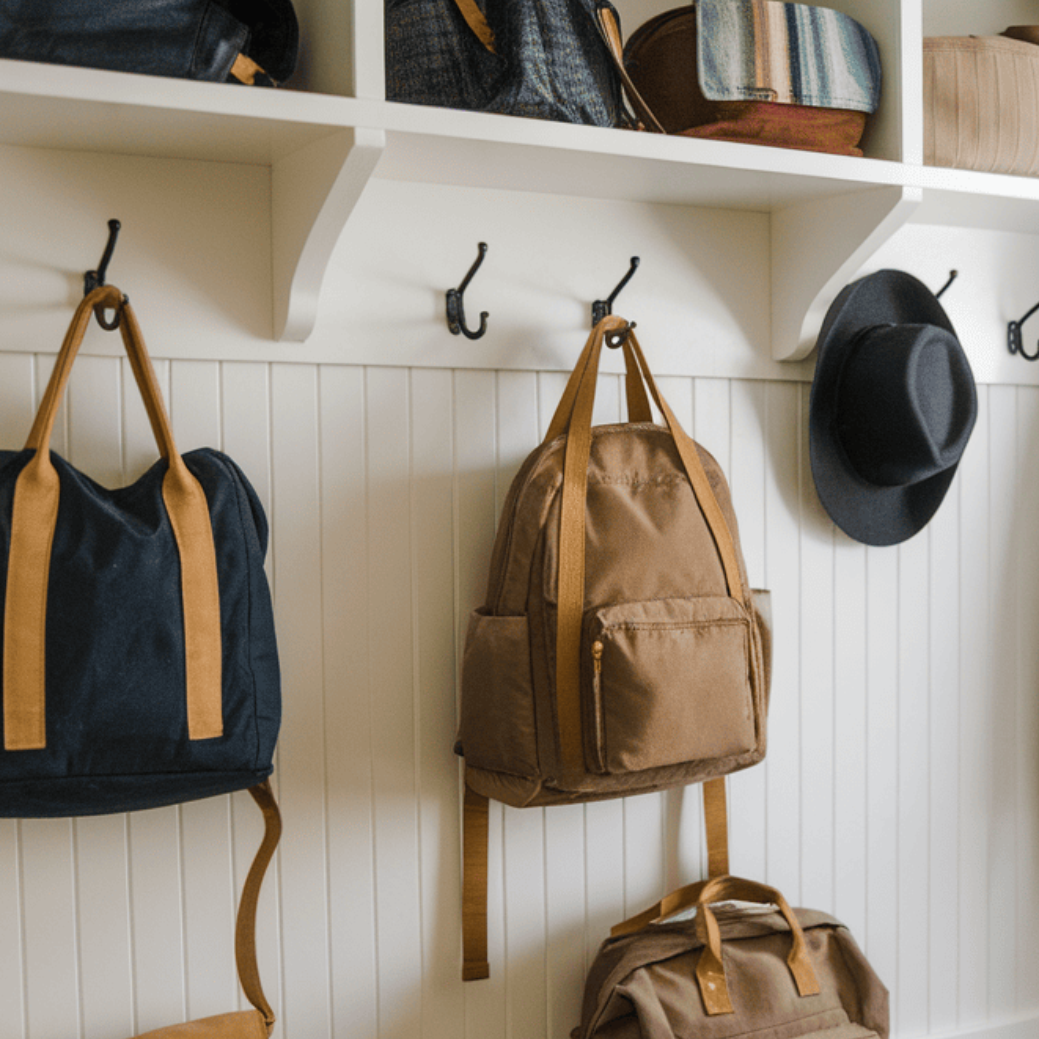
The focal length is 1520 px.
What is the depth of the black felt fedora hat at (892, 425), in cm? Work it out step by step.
Opposite edges: (892, 270), (892, 545)
True size: about 35.8 cm
Size in the image = 545 - 270 = 275 px
Distance = focal length * true size / size in the image = 1520 * 35.8 / 275 = 197.9 cm
